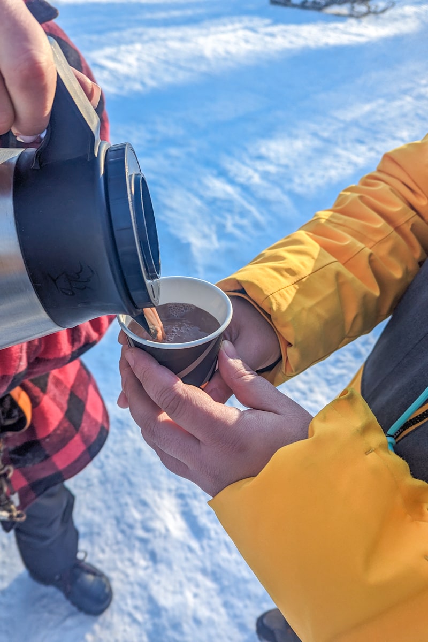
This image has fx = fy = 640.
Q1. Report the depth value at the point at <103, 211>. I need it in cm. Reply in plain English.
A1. The camera is 37.4 centimetres from the point at <103, 211>.

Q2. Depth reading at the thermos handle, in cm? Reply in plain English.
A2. Depth: 37.6 centimetres.

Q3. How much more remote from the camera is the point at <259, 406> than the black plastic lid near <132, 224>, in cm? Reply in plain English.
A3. Just about 12.6 centimetres.

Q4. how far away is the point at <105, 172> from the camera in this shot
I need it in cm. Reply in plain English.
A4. It's 38.1 centimetres away.

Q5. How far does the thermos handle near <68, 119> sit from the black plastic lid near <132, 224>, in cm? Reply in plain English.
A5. It comes to 7.3 centimetres.

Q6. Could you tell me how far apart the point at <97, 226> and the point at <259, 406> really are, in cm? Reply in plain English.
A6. Roughly 20.4 centimetres.

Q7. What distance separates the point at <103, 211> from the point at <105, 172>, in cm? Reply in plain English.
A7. 2.6 centimetres or so.

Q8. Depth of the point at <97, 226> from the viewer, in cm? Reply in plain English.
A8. Depth: 37.4 centimetres.

